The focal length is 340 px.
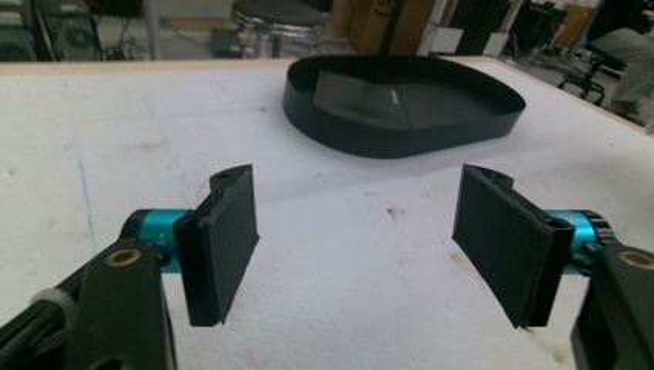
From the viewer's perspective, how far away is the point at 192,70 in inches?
13.55

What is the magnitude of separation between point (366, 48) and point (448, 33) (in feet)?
2.176

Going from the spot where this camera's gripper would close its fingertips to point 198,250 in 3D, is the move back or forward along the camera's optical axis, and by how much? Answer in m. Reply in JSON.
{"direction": "back", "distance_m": 0.041}

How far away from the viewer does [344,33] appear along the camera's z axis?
283.6 cm

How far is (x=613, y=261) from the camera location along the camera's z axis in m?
0.065

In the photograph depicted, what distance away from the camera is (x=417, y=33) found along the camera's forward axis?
245.7 cm

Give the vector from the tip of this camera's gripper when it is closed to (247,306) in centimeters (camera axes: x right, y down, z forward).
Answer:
(-4.7, 5.0, 4.5)

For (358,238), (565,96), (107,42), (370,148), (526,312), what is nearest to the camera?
(526,312)

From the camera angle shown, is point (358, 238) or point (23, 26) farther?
point (23, 26)

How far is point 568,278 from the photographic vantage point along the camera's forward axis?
216mm

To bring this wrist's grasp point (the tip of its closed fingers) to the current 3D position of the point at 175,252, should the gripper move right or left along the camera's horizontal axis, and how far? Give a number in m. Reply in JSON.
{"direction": "left", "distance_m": 0.044}

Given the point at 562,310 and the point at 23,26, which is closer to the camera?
the point at 562,310

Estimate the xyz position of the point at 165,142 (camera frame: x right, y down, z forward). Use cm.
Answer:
(-11.8, -3.1, 24.4)

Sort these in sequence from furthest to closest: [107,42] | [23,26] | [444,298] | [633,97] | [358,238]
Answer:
[633,97]
[107,42]
[23,26]
[358,238]
[444,298]

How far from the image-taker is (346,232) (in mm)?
210

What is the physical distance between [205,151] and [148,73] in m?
0.142

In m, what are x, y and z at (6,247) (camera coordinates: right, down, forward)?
(-0.152, 0.030, 0.158)

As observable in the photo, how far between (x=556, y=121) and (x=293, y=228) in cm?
42.5

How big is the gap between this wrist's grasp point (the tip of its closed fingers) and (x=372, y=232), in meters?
0.105

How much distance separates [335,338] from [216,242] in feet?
0.336

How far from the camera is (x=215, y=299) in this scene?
0.076 metres

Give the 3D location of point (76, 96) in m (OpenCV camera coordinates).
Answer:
(-0.202, -0.072, 0.268)

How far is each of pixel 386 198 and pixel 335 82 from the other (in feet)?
0.527

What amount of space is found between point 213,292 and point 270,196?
147mm

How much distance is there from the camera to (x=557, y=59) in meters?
3.451

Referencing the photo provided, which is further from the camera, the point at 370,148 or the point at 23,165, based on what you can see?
the point at 370,148

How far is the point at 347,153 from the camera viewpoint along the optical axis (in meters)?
0.278
